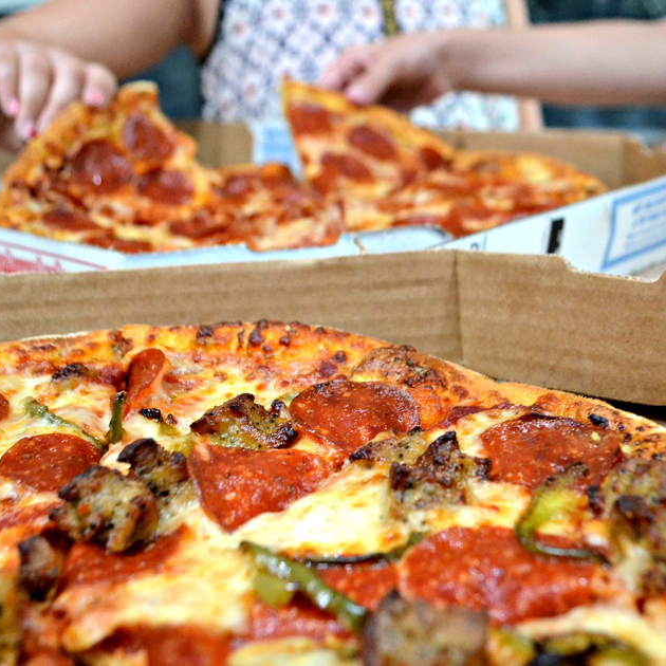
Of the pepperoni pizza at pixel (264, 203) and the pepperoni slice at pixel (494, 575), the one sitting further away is the pepperoni pizza.
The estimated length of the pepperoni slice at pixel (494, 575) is 4.2 cm.
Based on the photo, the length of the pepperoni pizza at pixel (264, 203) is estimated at 28.9 cm.
